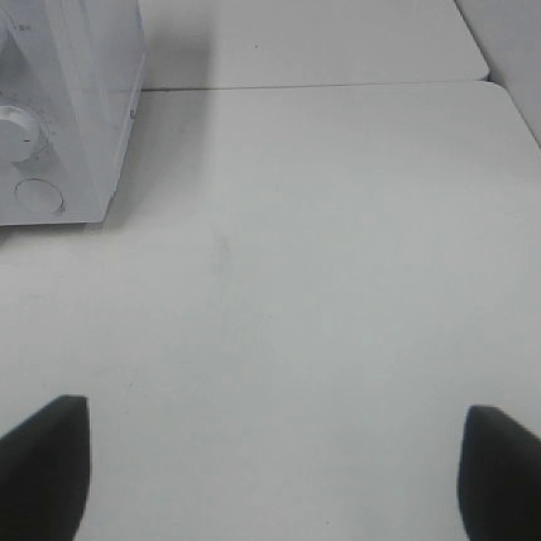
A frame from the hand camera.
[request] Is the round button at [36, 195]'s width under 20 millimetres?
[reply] Nope.
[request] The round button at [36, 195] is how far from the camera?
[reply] 500 millimetres.
